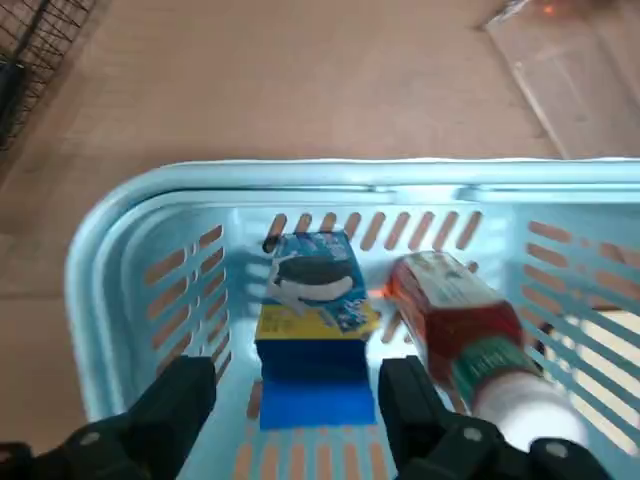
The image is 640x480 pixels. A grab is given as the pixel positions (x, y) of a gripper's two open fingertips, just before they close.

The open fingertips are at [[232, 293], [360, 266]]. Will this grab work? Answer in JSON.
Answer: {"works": false, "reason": "slips"}

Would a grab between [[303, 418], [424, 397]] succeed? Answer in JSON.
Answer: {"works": false, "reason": "slips"}

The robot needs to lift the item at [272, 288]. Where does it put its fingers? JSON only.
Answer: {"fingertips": [[244, 347], [383, 336]]}

